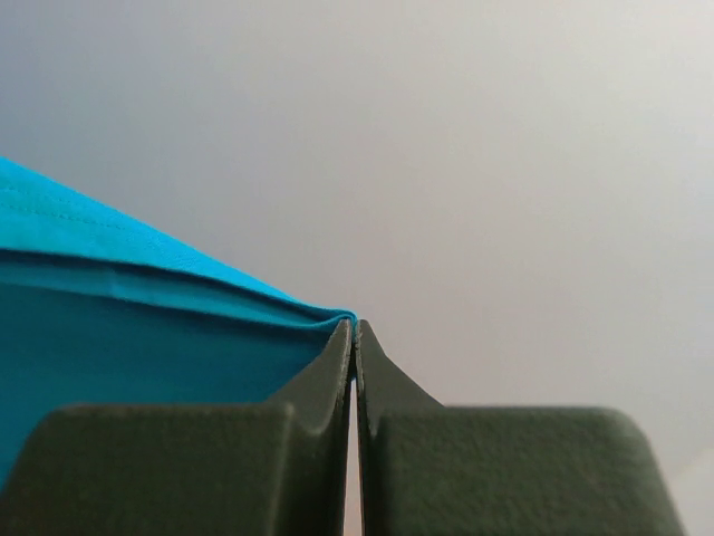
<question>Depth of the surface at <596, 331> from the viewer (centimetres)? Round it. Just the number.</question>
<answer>42</answer>
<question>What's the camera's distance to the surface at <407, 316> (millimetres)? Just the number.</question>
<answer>406</answer>
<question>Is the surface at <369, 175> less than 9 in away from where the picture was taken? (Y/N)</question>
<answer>N</answer>
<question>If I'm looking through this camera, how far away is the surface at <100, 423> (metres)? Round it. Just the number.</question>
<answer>0.03</answer>
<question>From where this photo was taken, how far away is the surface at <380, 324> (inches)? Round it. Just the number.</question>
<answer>16</answer>
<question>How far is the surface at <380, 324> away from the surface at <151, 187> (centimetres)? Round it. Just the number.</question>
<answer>24</answer>
